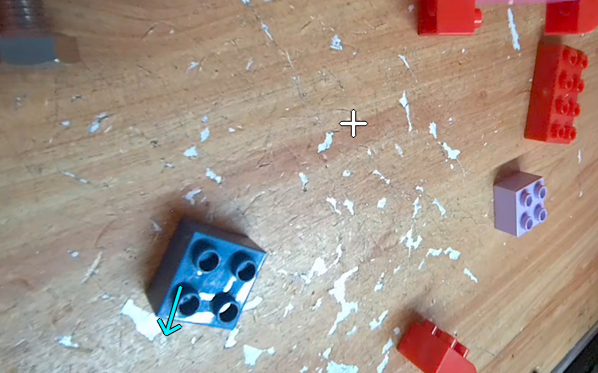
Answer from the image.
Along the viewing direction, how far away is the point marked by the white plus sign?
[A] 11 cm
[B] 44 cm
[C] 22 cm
C
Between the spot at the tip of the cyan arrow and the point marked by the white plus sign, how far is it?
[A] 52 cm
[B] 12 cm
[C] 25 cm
B
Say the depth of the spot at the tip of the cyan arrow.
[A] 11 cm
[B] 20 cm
B
